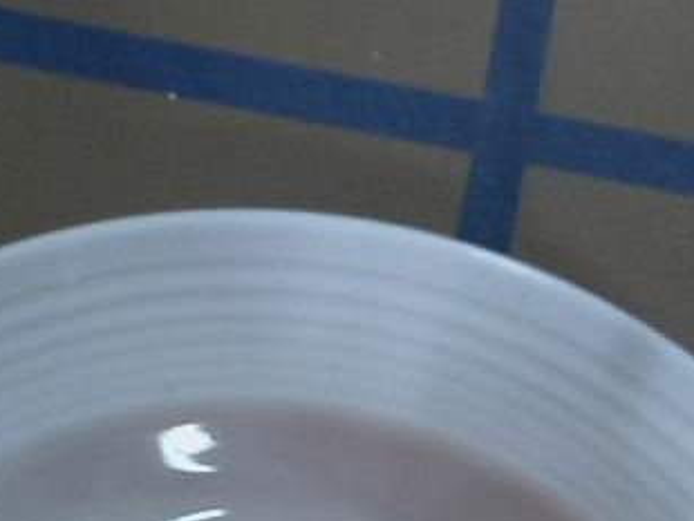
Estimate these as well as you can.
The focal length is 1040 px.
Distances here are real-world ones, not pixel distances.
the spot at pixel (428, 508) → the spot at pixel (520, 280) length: 41 mm.
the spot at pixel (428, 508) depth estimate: 168 mm.
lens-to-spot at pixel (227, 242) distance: 152 mm.
